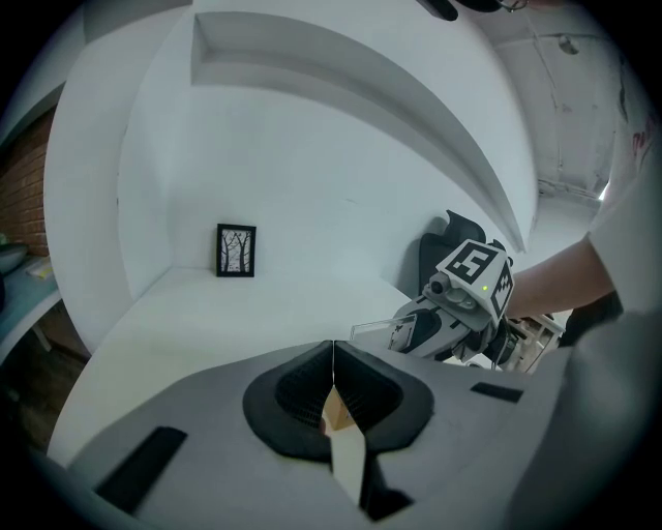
The distance between the camera and the point at (256, 167) comes out to 37.4 centimeters.
The point at (402, 241) sits 67.1 centimeters from the camera.
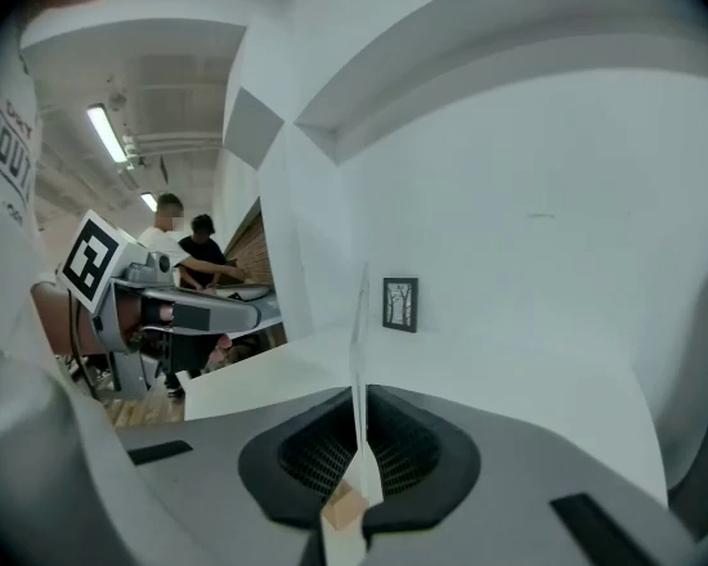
The distance between the camera and the point at (398, 197) comes out to 50.7 centimeters.
The point at (457, 241) sits 40.8 centimeters from the camera.
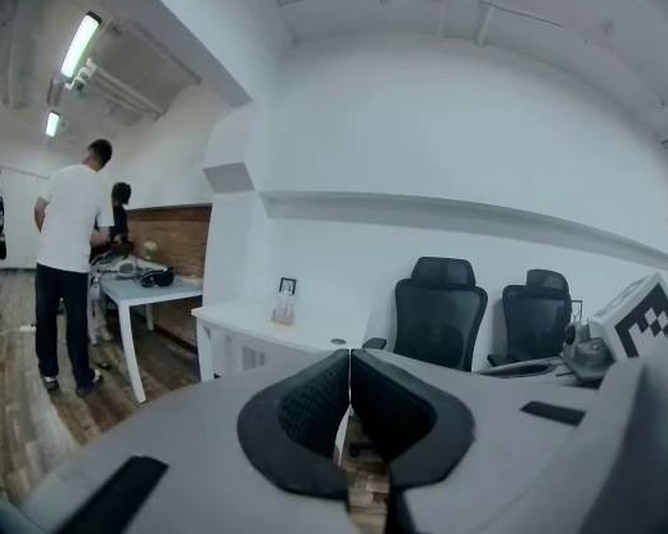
The distance between the camera and the point at (383, 294) comes out to 118.9 centimeters.
The point at (320, 179) sits 112.4 centimeters from the camera.
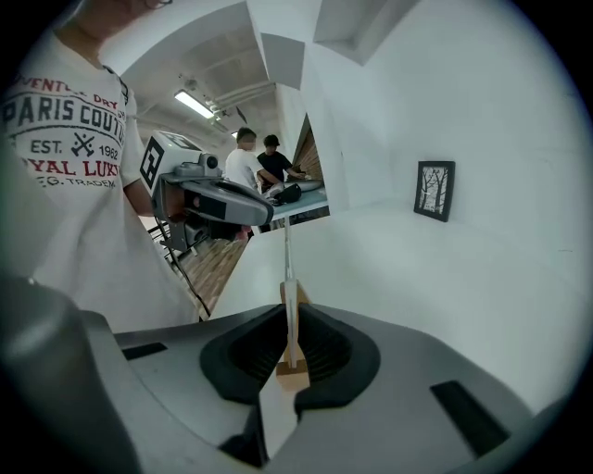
The distance between the camera and the point at (226, 303) comes out to 24.2 centimeters.
The point at (371, 213) sits 43.3 centimeters from the camera.
